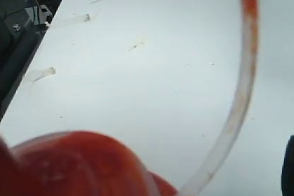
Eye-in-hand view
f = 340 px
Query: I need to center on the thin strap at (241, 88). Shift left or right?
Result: right
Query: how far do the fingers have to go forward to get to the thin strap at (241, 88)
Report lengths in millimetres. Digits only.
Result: 191
